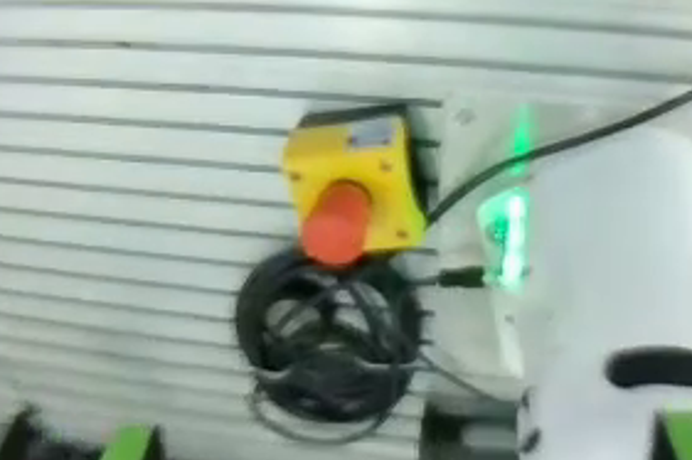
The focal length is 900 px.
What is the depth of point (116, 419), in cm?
81.1
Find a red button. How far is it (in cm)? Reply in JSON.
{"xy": [333, 234], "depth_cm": 50.4}
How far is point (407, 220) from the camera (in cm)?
54.3
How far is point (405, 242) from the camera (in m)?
0.551
